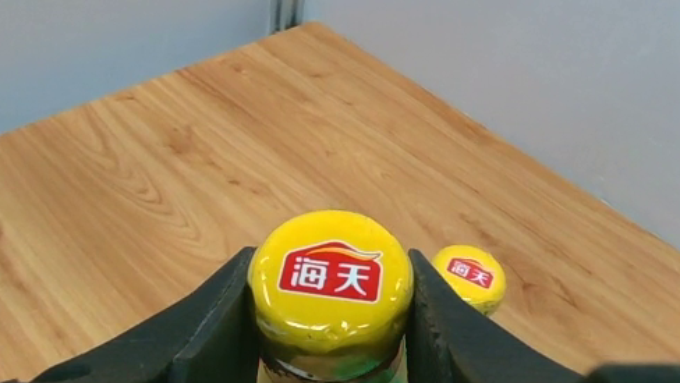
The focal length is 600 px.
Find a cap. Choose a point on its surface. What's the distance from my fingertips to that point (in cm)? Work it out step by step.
Where the fingertips would meet: at (331, 264), depth ≈ 14.9 cm
Cap: at (329, 265), depth ≈ 11.7 cm
Forward = object depth − fingertip depth = 11.7 − 14.9 = -3.2 cm
Right of the fingertips ≈ 0.1 cm
Down from the fingertips ≈ -0.4 cm
Straight-line distance = √(forward² + right² + down²) = √((-3.2)² + 0.1² + (-0.4)²) = 3.2 cm
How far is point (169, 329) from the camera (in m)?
0.093
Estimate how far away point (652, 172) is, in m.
0.544
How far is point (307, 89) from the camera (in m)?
0.658
